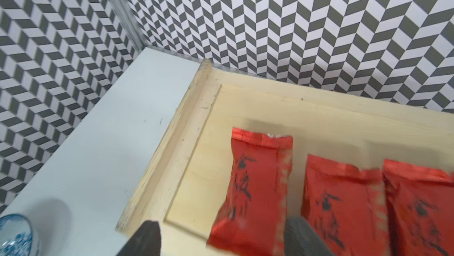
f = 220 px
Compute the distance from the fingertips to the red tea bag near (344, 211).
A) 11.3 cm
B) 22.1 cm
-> A
